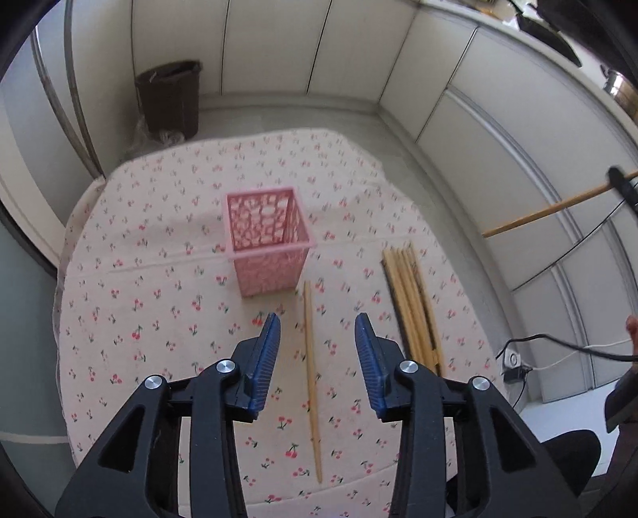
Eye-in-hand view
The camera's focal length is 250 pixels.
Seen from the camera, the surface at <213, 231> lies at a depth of 307 mm.
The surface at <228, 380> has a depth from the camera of 71 mm.
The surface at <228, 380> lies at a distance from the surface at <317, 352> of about 204 mm.
